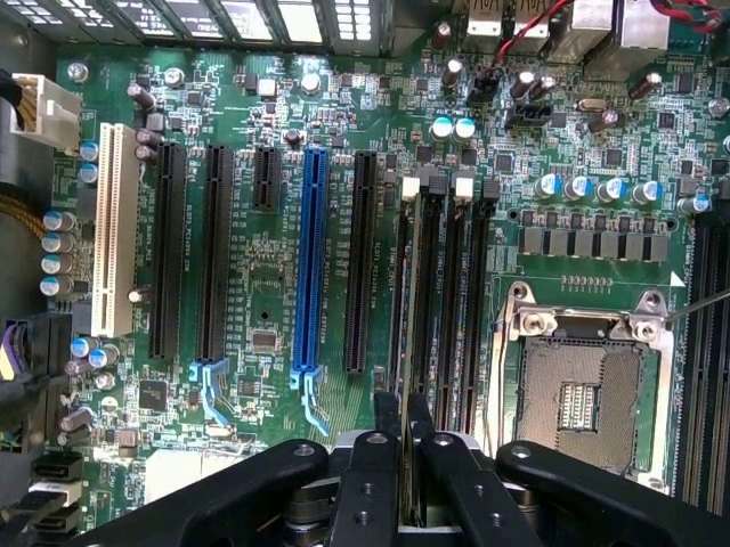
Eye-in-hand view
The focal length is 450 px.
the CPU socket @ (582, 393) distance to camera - 0.188 m
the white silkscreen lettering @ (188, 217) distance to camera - 0.192 m
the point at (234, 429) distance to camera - 0.194 m
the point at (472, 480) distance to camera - 0.091 m
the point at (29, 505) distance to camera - 0.180 m
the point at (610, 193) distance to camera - 0.180 m
